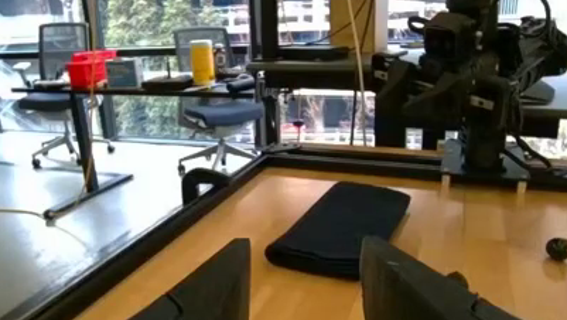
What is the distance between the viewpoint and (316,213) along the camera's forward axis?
0.606m

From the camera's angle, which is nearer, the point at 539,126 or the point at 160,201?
the point at 539,126

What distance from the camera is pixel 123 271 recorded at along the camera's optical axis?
0.489 metres

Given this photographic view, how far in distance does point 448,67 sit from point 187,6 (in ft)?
9.424

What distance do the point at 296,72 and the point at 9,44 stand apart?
342.8 cm

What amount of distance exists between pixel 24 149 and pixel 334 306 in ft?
12.624

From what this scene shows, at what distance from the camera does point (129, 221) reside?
91.69 inches

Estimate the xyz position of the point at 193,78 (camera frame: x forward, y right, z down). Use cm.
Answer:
(216.9, -43.0, -38.2)

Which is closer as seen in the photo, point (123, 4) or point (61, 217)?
point (61, 217)

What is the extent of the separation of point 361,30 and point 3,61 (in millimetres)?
3575

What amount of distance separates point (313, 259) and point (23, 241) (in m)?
2.109

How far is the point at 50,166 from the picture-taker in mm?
3170

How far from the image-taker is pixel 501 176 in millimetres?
718

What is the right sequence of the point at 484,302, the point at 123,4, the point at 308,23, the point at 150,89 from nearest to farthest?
1. the point at 484,302
2. the point at 150,89
3. the point at 308,23
4. the point at 123,4

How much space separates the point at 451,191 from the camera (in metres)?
0.721

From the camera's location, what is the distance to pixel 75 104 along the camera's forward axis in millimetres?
2513

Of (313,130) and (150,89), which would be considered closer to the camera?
(150,89)

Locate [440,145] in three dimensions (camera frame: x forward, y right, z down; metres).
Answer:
(0.931, 0.313, -0.029)

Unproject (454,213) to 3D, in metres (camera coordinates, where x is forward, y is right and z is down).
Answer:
(0.645, 0.239, 0.075)

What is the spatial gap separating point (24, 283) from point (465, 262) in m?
1.825

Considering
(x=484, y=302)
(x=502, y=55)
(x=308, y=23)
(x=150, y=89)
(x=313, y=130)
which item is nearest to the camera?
(x=484, y=302)

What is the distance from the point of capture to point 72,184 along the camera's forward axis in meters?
2.815

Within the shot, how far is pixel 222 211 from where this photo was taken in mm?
658
